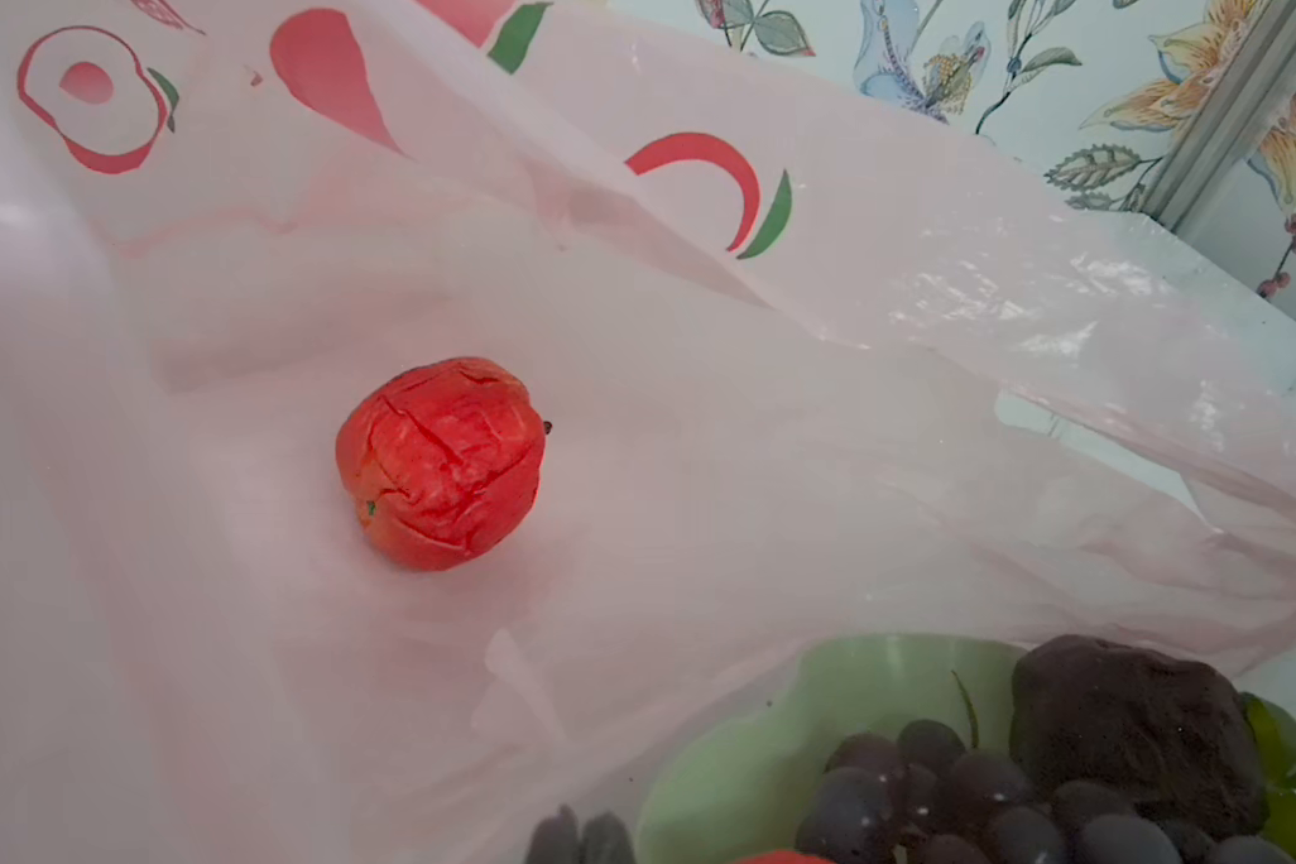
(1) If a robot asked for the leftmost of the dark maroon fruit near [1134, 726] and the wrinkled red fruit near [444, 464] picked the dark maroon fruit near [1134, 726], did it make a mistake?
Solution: yes
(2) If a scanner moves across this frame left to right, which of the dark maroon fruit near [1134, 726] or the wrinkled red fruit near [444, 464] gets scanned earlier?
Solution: the wrinkled red fruit
